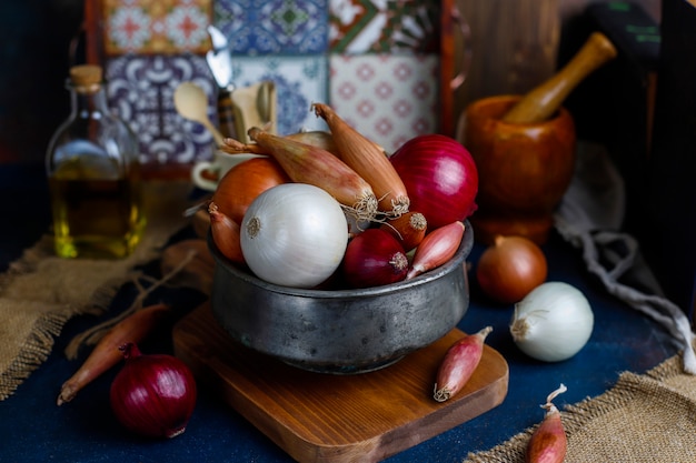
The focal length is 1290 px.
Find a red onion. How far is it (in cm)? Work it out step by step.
Location: (152, 393)
Endpoints: (121, 346), (179, 433)
Apparent size = sqrt((179 - 121)^2 + (433 - 346)^2) = 105 px
Real size: about 8.1 cm
Depth = focal length * real size / apparent size = 1290 * 8.1 / 105 = 99.5 cm
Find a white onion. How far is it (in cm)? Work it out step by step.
Location: (294, 235)
Endpoints: (241, 248), (346, 223)
Apparent size = sqrt((346 - 241)^2 + (248 - 223)^2) = 108 px
Real size: about 8.0 cm
Depth = focal length * real size / apparent size = 1290 * 8.0 / 108 = 95.6 cm
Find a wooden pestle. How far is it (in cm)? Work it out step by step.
Location: (562, 82)
Endpoints: (510, 122), (609, 40)
Apparent size = sqrt((609 - 510)^2 + (122 - 40)^2) = 129 px
Real size: about 13.2 cm
Depth = focal length * real size / apparent size = 1290 * 13.2 / 129 = 132.0 cm
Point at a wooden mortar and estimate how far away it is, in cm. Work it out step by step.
Location: (527, 150)
Endpoints: (487, 243), (596, 32)
Apparent size = sqrt((596 - 487)^2 + (243 - 32)^2) = 237 px
Real size: about 24.2 cm
Depth = focal length * real size / apparent size = 1290 * 24.2 / 237 = 131.7 cm
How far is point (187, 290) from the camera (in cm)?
125.4
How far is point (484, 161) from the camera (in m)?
1.311
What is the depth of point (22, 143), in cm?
155.1
